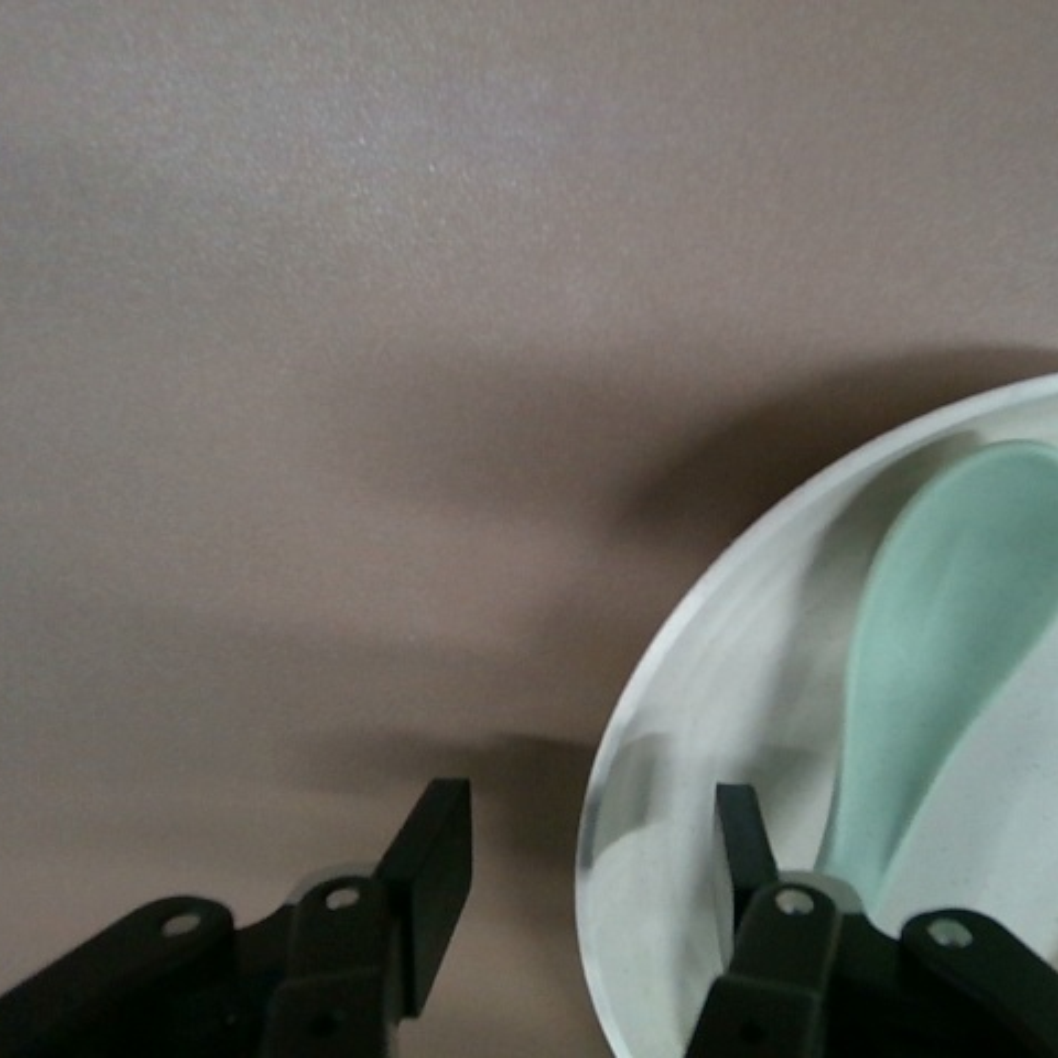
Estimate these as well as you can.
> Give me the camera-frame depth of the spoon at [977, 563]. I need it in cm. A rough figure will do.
~15 centimetres
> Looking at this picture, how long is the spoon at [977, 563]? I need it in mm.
~75 millimetres
